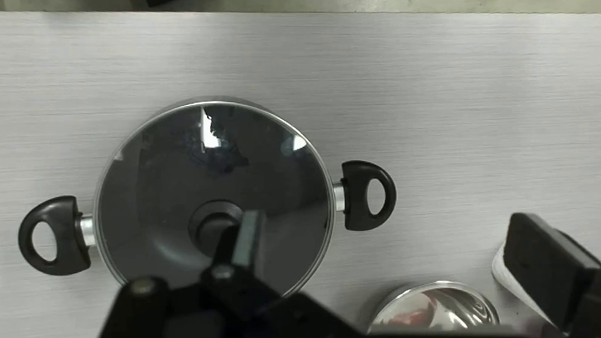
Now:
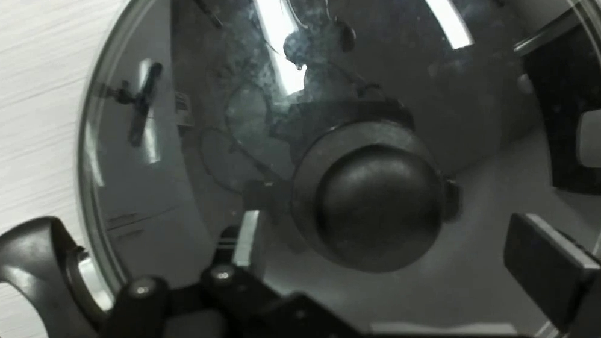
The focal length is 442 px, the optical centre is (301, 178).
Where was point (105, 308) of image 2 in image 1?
[87, 244]
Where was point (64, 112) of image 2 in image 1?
[73, 125]
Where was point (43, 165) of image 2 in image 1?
[51, 151]
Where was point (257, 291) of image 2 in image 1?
on the gripper
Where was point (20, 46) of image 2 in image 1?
[58, 83]
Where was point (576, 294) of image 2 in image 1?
on the gripper
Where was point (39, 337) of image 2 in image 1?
[16, 248]
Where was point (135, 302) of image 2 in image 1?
on the gripper
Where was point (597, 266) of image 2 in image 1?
on the gripper
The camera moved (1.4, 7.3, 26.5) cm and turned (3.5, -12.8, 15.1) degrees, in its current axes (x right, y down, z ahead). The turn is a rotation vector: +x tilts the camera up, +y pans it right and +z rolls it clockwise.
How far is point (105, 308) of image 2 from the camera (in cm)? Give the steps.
Same point in image 1: (87, 244)
Lens distortion: small
With the camera's turn undone = (87, 244) rotated by (-3.5, 12.8, -15.1) degrees = (221, 304)
Parallax in x = 221 − 105 = 116 px
Pixels from centre = 221 − 301 = -80 px
Depth = (focal length × move right − pixels from centre × move ahead) ÷ parallax = (442 × 1.4 − (-80) × 26.5) ÷ 116 = (618.8 − (-2120)) ÷ 116 = 2738.8 ÷ 116 = 23.6 cm
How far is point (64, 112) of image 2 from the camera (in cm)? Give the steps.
Same point in image 1: (73, 125)
Lens distortion: small
With the camera's turn undone = (73, 125) rotated by (-3.5, 12.8, -15.1) degrees = (184, 199)
Parallax in x = 184 − 64 = 120 px
Pixels from centre = 184 − 301 = -117 px
Depth = (focal length × move right − pixels from centre × move ahead) ÷ parallax = (442 × 1.4 − (-117) × 26.5) ÷ 120 = (618.8 − (-3100.5)) ÷ 120 = 3719.3 ÷ 120 = 31.0 cm
